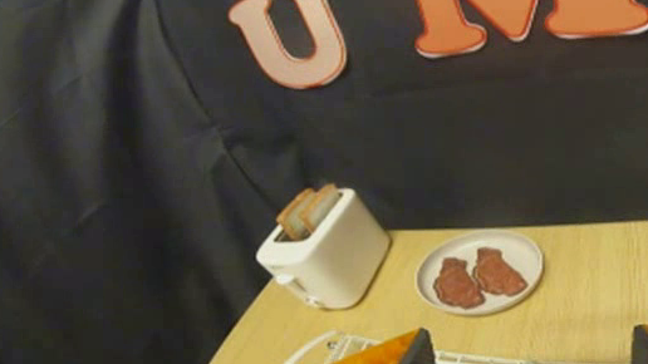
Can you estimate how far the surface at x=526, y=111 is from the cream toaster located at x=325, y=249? Close to 37.2cm.
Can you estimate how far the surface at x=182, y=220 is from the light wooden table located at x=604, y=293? Close to 93.6cm.
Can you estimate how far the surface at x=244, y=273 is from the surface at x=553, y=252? Close to 79.1cm.
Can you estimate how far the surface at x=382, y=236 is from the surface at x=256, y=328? Close to 30.7cm.
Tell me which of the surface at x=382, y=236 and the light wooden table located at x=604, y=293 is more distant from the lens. the surface at x=382, y=236
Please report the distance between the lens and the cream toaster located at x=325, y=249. 59.8cm.
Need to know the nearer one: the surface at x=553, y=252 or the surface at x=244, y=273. The surface at x=553, y=252 is the nearer one.
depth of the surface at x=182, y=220 I'd say 101.3cm.
